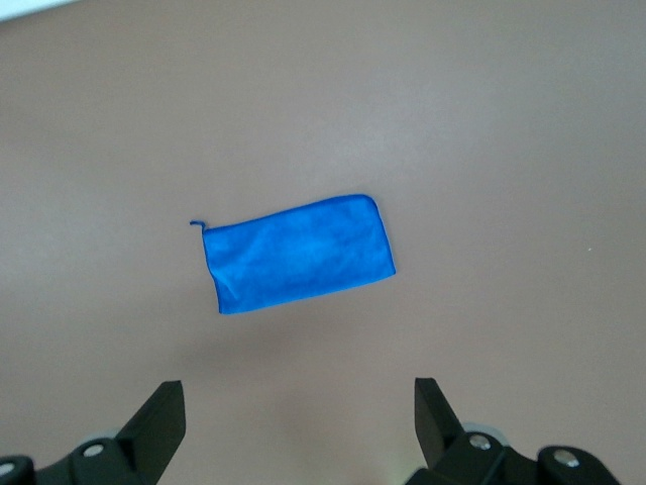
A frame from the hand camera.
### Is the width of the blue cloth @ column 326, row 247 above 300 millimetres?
no

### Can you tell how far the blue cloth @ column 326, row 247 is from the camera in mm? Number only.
637

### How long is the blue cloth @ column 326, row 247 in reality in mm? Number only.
293

